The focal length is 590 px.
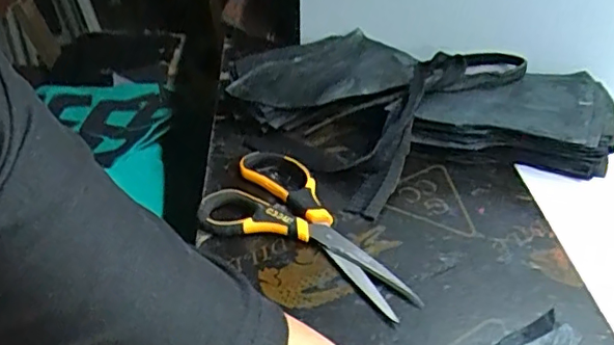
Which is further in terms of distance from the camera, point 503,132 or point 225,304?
point 503,132

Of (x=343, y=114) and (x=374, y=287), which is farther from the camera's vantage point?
(x=343, y=114)

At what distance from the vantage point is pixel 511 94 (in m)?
0.515

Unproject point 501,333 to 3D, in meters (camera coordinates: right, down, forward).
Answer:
(0.124, 0.102, 0.376)

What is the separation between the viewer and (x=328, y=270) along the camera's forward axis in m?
0.433

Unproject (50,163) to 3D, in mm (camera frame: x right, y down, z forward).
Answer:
(-92, -3, 212)

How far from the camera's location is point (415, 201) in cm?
49.2

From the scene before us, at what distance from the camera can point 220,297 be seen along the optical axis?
23.1cm

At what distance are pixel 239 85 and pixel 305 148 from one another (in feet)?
0.324

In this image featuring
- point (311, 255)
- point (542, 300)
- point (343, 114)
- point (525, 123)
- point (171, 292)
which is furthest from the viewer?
point (343, 114)

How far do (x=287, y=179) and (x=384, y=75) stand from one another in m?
0.166

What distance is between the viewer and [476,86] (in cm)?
52.7

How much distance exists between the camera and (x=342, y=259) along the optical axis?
43.5 centimetres

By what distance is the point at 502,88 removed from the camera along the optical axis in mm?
512

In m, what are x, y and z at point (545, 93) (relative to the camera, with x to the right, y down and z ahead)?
(0.209, -0.070, 0.518)

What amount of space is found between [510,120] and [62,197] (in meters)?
0.397

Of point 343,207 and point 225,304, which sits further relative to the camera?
point 343,207

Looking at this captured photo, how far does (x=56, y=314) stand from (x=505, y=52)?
0.479 m

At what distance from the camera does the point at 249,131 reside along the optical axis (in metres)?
0.586

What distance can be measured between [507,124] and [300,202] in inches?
7.44

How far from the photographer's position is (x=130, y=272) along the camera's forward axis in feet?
0.697

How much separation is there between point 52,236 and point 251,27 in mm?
646

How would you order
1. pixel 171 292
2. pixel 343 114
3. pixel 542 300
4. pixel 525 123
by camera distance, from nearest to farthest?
pixel 171 292, pixel 542 300, pixel 525 123, pixel 343 114
